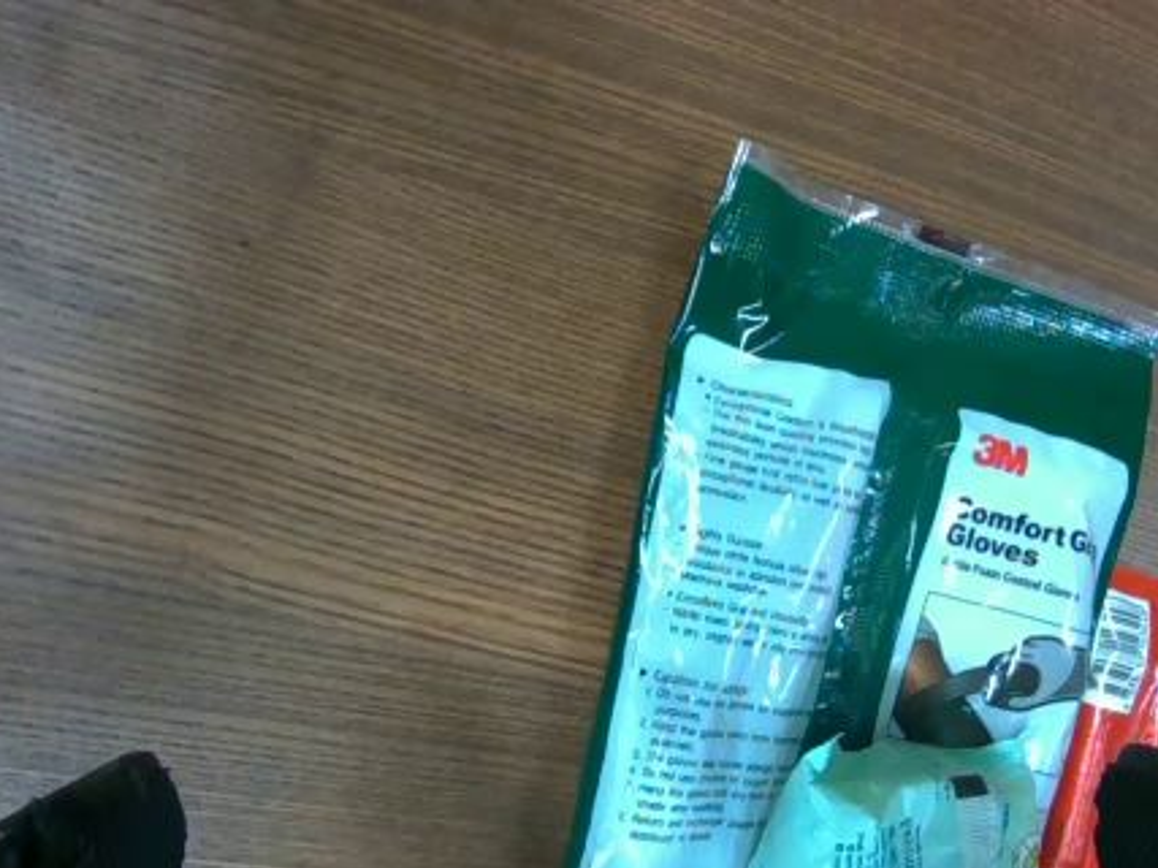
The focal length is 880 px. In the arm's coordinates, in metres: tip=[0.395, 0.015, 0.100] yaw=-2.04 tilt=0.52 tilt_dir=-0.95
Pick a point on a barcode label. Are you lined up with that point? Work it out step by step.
Barcode label: at (1124, 619)
Where the gripper would land: (516, 637)
Gap right in the image: about 0.164 m
Gap up in the image: about 0.000 m
Image right, in the arm's axes = (cos(yaw), sin(yaw)) = (cos(-2.04), sin(-2.04)) = (-0.452, -0.892)
Image up, in the arm's axes = (-sin(yaw), cos(yaw)) = (0.892, -0.452)
Move = gap right * image right + gap up * image up = 0.164 * (-0.452, -0.892) + 0.000 * (0.892, -0.452) = (-0.074, -0.146) m
New position = tip + move = (0.395, 0.015) + (-0.074, -0.146) = (0.321, -0.131) m
Distance to move = sqrt((-0.074)^2 + (-0.146)^2) = 0.164 m
Lined up (within 0.02 m)? 0.164 >= 0.02, so no
